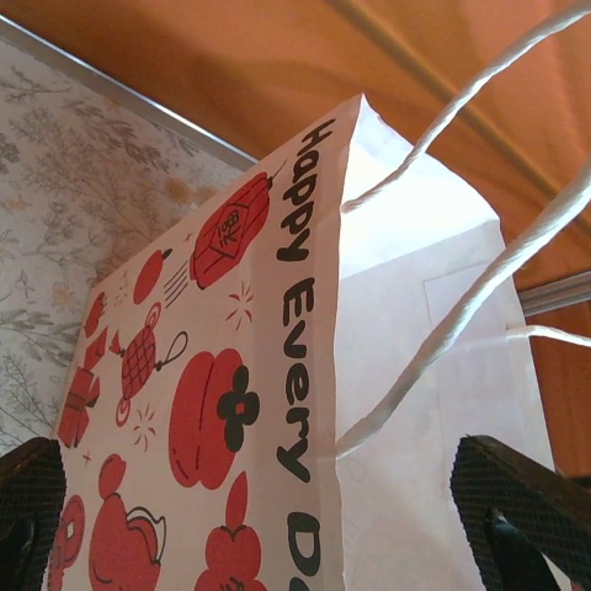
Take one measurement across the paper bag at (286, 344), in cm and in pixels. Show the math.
Physical size ≈ 27.3 cm
Opposite edges: (79, 344), (526, 344)
Size in the image = 526 − 79 = 447 px
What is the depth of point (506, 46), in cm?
43.9
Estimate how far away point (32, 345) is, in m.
0.338
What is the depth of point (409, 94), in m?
0.494
